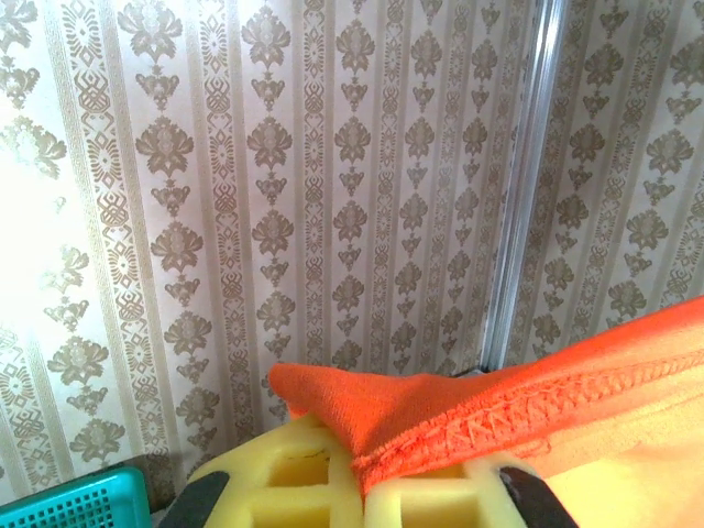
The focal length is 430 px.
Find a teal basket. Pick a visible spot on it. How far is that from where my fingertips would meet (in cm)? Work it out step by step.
Where the fingertips would meet: pixel (364, 421), depth ≈ 9.4 cm
Teal basket: pixel (108, 499), depth ≈ 61.2 cm
Ahead = object depth - fingertip depth = 61.2 - 9.4 = 51.8 cm
Right of the fingertips ≈ -35.9 cm
Down from the fingertips ≈ 30.5 cm
Distance = √(ahead² + right² + down²) = √(51.8² + (-35.9)² + 30.5²) = 70.0 cm
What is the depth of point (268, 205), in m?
0.641
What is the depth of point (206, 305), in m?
0.637
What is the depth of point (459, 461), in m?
0.068
